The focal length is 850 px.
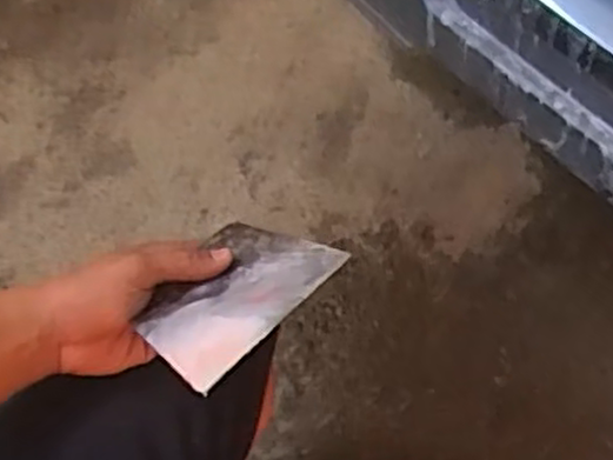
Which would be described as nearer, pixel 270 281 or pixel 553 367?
pixel 270 281

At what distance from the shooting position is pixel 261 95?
3.994 feet

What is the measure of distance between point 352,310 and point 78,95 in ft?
1.68

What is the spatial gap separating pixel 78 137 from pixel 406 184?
1.488 feet

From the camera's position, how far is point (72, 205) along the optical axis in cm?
112.7

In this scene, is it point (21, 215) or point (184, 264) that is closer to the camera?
point (184, 264)

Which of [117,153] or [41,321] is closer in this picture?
[41,321]

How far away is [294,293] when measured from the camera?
0.58 meters

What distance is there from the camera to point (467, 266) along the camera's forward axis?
3.433ft

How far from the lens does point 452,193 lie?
110.5 centimetres

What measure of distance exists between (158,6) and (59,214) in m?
0.37

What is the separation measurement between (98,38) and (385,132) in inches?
18.26

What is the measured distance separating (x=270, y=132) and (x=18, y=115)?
0.35 meters

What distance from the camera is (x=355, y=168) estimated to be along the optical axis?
1.14m

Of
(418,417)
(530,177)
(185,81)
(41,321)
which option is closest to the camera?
(41,321)

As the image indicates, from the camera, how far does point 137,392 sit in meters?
0.62

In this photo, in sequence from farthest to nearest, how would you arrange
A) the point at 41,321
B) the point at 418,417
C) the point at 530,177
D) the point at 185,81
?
1. the point at 185,81
2. the point at 530,177
3. the point at 418,417
4. the point at 41,321

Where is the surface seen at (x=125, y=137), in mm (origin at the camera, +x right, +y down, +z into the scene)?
(-248, -128, 1178)

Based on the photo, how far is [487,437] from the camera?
3.077 ft

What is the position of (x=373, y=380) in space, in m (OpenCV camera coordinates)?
(0.078, 0.174, 0.982)

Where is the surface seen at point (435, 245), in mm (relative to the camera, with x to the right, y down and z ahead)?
(163, 19, 1065)

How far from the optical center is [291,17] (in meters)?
1.30

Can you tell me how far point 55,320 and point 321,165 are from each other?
636mm
